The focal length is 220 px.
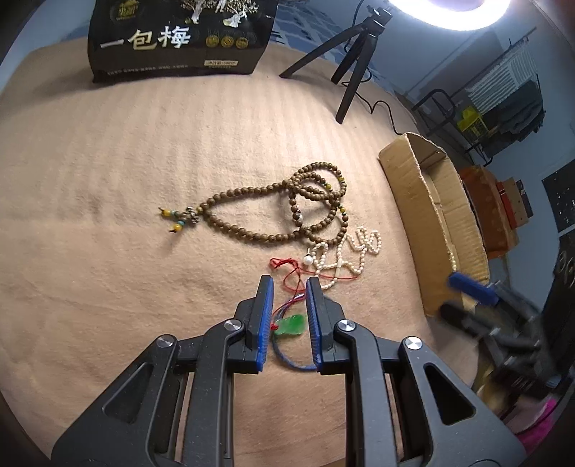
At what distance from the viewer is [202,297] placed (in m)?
0.148

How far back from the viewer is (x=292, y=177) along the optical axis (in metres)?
0.220

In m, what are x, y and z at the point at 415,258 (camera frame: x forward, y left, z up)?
(0.261, -0.171, -0.042)

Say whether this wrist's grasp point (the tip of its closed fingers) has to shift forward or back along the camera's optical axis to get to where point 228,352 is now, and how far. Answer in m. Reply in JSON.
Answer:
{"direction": "back", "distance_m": 0.068}

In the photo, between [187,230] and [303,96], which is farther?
[303,96]

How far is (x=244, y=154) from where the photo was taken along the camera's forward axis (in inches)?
8.26

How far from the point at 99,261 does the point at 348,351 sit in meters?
0.172

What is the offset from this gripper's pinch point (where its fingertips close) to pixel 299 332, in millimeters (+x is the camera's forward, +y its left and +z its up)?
(37, -10, -52)

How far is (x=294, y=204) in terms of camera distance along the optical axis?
7.68 inches

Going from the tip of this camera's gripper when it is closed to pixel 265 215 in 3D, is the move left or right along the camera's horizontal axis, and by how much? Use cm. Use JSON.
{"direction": "left", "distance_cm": 2.0}

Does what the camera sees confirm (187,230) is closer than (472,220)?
Yes

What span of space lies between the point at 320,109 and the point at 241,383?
35.1 cm

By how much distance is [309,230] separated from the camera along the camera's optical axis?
0.198 meters

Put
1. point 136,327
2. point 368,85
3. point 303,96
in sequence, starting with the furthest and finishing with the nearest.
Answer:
point 368,85 → point 303,96 → point 136,327

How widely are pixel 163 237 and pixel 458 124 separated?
7.685 feet

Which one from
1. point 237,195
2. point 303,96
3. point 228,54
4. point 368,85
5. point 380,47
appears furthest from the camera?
point 380,47

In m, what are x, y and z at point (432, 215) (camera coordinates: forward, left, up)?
(0.225, -0.174, 0.013)

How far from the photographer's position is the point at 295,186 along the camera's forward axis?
202 mm

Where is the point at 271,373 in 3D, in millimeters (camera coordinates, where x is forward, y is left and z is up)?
(147, 13, -115)

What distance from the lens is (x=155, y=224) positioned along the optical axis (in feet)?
0.494

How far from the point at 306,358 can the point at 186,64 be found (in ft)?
1.145

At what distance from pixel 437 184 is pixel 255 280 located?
392mm

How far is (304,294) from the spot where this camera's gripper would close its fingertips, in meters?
0.058

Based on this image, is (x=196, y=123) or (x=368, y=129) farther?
(x=368, y=129)

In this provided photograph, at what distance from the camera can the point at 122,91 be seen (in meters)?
0.169

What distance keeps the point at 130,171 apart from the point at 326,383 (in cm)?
25.4

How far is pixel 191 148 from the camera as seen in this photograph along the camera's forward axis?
0.186 m
